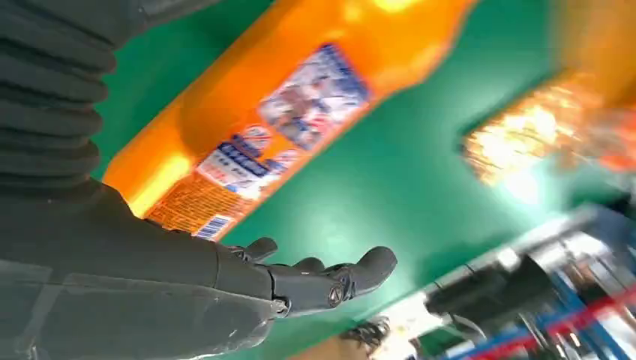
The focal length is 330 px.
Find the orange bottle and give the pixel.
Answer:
[285, 112]

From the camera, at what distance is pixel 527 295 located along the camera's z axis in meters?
0.692

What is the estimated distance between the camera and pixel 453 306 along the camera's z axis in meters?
0.690
